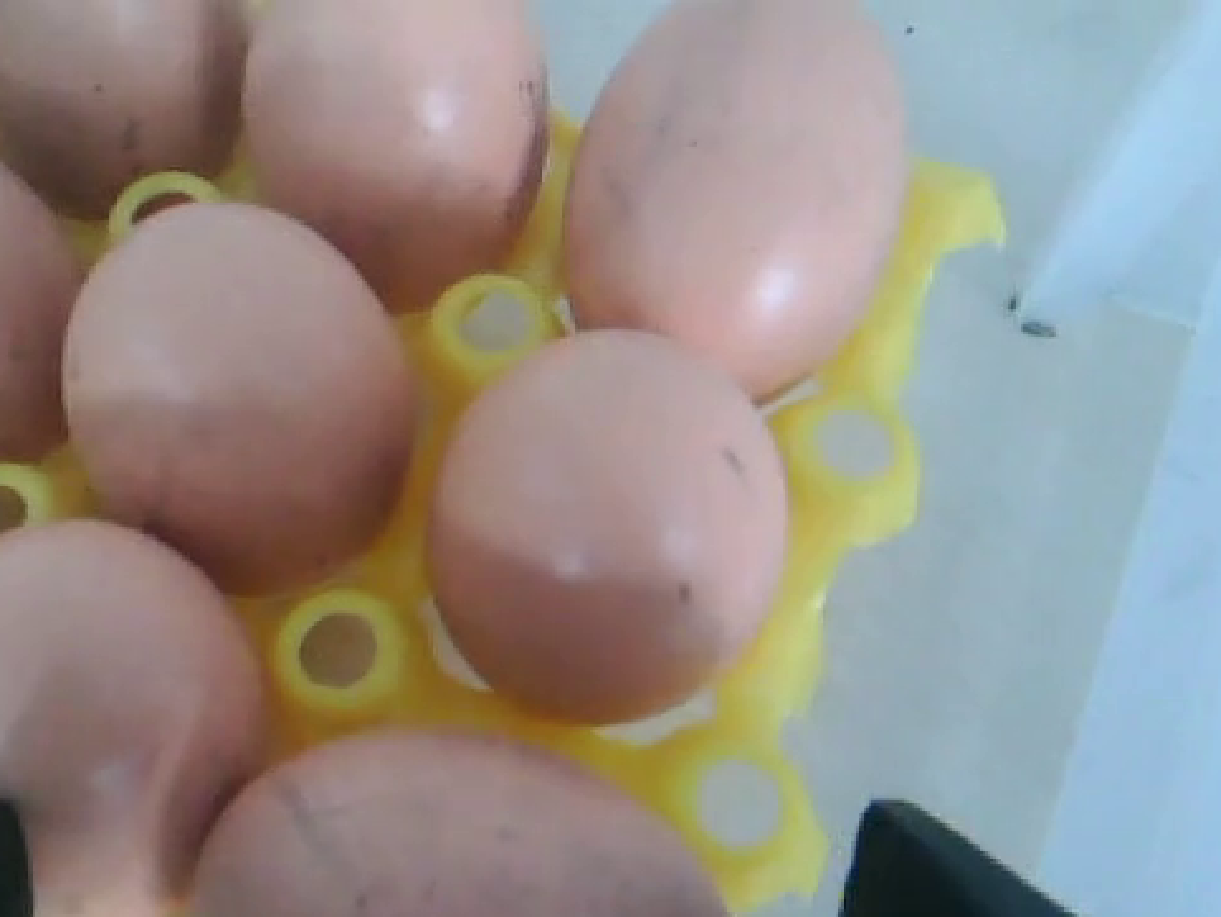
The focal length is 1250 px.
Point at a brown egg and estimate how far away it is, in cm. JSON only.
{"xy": [743, 158], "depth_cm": 14.7}
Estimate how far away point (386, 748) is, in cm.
12.2
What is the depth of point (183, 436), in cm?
13.9
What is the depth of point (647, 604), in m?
0.132
